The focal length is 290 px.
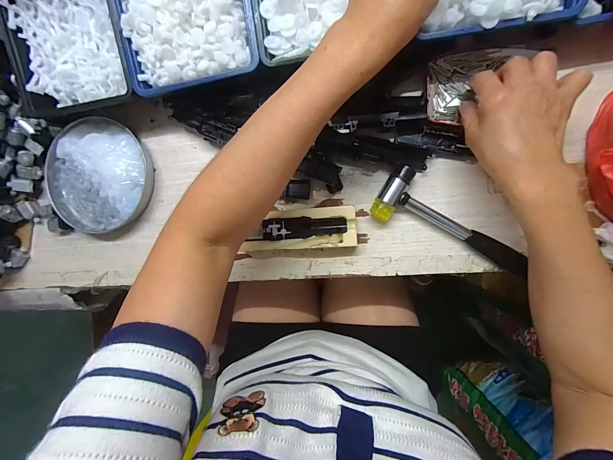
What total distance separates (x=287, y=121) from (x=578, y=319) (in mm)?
276

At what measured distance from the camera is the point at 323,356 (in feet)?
1.262

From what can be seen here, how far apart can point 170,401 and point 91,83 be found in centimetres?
37.1

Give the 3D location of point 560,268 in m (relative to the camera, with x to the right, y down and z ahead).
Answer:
(0.204, 0.031, 0.236)

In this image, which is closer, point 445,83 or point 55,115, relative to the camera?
point 445,83

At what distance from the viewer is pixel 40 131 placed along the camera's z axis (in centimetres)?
38.1

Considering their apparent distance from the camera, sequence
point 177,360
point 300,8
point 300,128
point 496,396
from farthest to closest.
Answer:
point 496,396 > point 300,8 > point 300,128 > point 177,360

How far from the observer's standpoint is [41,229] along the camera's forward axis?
41.2 centimetres

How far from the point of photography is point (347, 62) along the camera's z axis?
20.6 cm

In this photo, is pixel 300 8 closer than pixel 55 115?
Yes

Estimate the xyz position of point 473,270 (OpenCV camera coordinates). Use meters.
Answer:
(0.184, 0.044, 0.325)

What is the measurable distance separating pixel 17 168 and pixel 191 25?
12.20 inches

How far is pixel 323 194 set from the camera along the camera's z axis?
1.141ft

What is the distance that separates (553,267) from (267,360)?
33.7 centimetres

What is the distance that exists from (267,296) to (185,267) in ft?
0.980

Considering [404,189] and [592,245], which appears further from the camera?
[404,189]

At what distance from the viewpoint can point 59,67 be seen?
13.58 inches

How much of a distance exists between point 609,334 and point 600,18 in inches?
10.55

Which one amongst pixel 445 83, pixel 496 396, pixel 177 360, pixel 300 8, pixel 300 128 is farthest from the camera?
pixel 496 396

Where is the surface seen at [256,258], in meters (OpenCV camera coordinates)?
(-0.063, 0.035, 0.366)

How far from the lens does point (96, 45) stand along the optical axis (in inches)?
13.53

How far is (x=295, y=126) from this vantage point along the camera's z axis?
214 millimetres

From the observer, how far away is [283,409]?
0.745 ft
